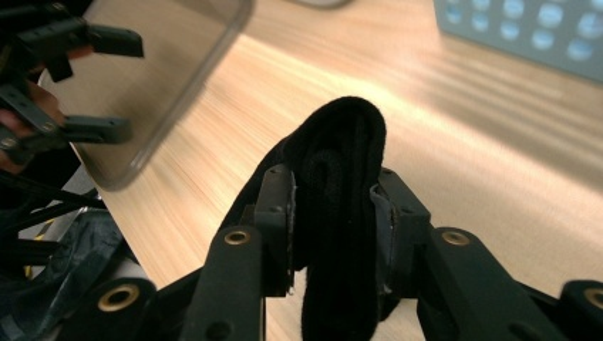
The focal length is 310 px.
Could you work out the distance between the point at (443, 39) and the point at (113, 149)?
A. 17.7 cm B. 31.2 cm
B
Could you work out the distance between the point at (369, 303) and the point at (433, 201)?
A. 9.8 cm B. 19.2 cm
A
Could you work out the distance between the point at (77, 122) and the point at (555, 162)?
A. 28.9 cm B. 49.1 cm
A
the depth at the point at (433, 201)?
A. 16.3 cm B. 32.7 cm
A
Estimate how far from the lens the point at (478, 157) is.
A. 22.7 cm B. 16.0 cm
B
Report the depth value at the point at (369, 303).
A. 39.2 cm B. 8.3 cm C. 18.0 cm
B
